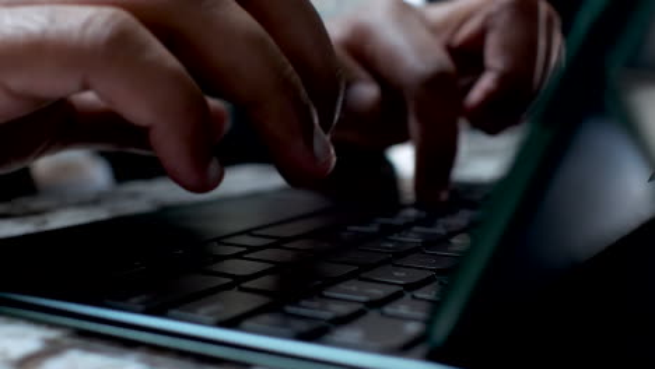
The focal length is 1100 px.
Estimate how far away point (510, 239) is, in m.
0.294
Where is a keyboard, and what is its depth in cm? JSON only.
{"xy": [310, 278], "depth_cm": 36.8}
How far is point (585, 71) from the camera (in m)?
0.288
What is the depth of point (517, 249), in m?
0.296
